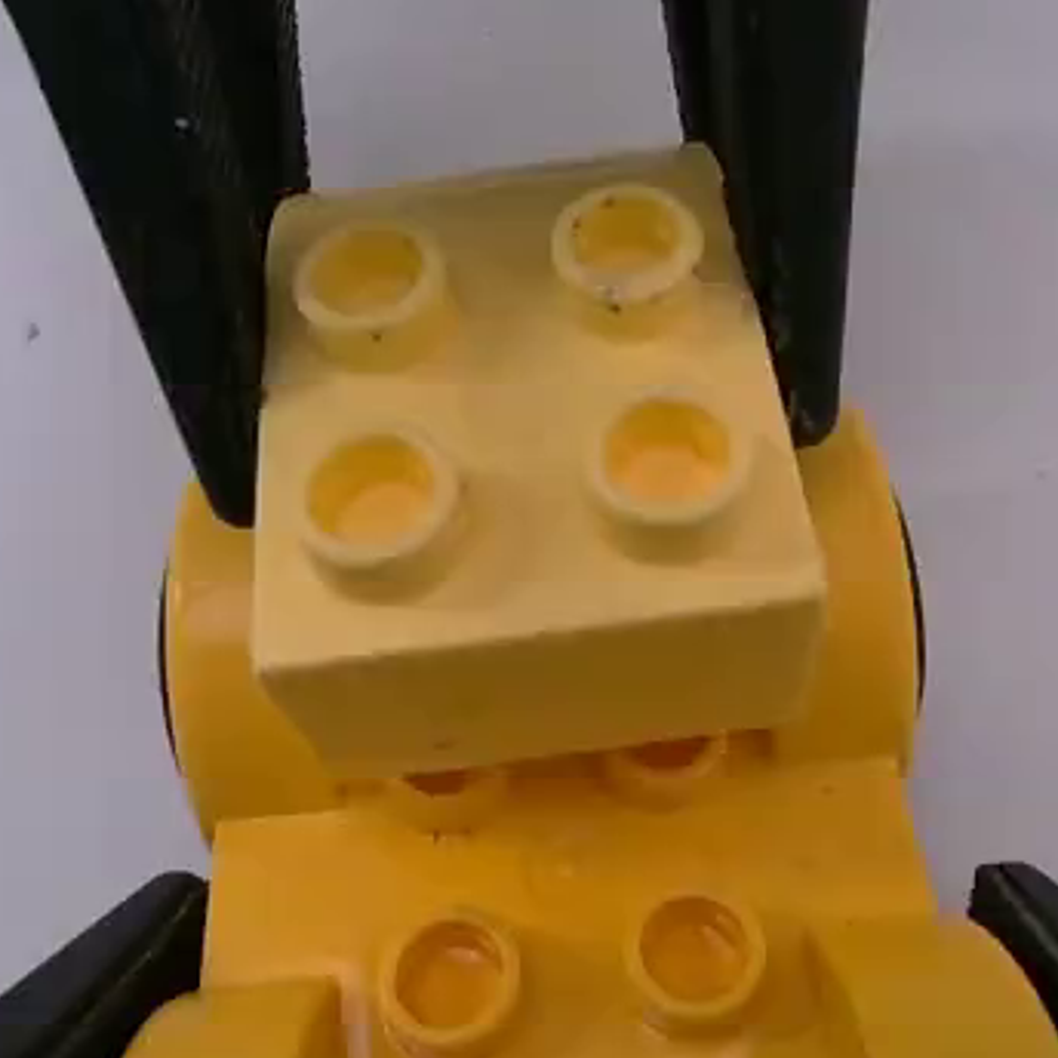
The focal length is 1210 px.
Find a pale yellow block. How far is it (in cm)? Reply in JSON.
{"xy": [484, 469], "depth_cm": 7.4}
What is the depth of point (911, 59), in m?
0.180
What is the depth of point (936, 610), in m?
0.122
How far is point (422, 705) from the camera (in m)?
0.072
